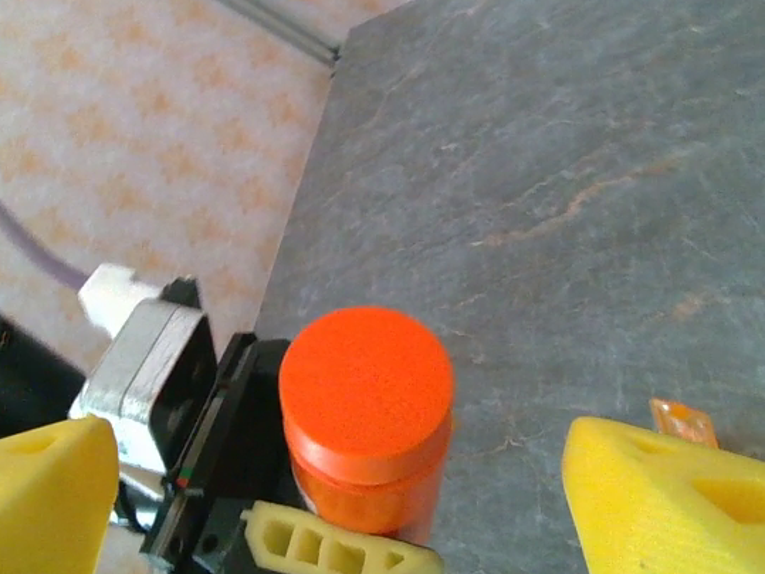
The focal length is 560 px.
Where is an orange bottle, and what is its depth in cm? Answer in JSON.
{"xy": [366, 374], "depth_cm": 15.9}
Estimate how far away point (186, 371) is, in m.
0.179
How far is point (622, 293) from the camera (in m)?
0.368
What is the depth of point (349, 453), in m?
0.144
